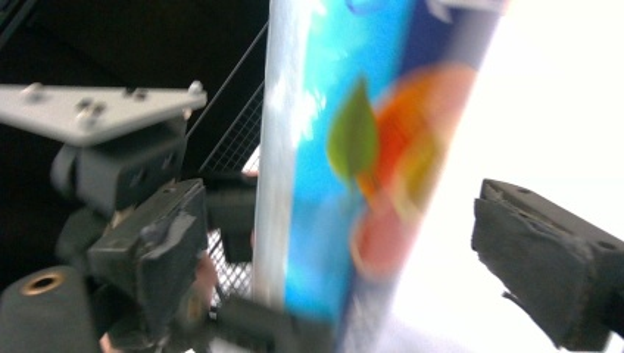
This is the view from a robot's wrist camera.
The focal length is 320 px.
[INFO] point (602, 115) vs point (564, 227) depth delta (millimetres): 181
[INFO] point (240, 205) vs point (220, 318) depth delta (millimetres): 59
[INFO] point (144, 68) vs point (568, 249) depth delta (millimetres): 795
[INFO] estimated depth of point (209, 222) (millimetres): 172
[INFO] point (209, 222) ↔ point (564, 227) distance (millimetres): 151
